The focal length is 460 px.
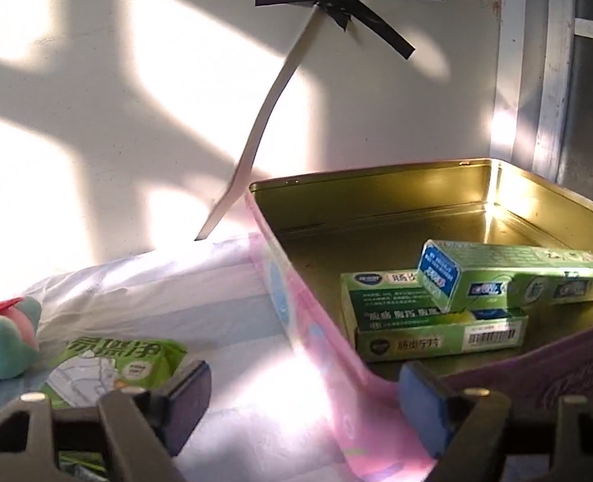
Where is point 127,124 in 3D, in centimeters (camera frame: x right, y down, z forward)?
(-16.2, -11.2, 40.6)

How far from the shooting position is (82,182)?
41.0 centimetres

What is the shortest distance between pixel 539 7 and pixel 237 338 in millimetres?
543

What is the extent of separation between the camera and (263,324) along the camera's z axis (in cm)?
33.8

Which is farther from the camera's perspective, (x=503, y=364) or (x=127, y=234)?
(x=127, y=234)

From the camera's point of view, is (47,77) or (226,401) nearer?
(226,401)

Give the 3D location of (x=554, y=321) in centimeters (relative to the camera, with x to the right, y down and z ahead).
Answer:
(20.2, 6.1, 31.3)

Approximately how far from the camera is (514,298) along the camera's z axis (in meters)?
0.29

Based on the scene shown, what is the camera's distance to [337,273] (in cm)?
40.6

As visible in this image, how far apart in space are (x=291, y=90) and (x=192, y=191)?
14.7 centimetres

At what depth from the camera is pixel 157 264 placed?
1.426ft

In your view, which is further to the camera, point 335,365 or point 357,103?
point 357,103

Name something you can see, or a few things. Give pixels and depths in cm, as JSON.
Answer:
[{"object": "green wipes pack", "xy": [114, 365], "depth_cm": 25.6}, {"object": "long green toothpaste box", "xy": [516, 279], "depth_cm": 28.0}, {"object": "pink biscuit tin", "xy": [547, 360], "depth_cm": 19.4}, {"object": "flat green box", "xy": [431, 323], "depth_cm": 28.2}]

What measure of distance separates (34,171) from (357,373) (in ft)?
1.19

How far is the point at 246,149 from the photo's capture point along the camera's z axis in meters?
0.47

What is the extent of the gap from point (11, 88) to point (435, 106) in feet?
1.56

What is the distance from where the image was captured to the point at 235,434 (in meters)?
0.24

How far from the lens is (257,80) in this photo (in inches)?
17.27
